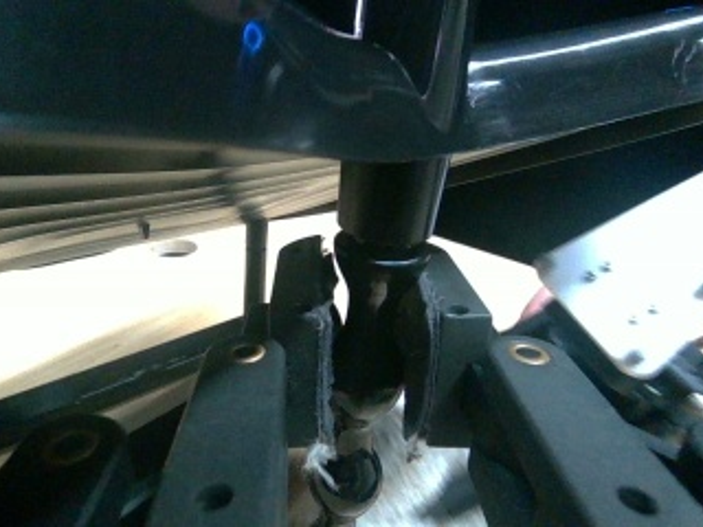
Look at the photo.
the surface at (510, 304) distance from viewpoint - 47.8 cm
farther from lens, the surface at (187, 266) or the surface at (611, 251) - The surface at (187, 266)
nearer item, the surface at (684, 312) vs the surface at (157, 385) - The surface at (684, 312)
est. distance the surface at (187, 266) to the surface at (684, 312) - 40.8 cm
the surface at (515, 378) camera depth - 6.8 cm
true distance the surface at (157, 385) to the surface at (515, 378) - 29.7 cm
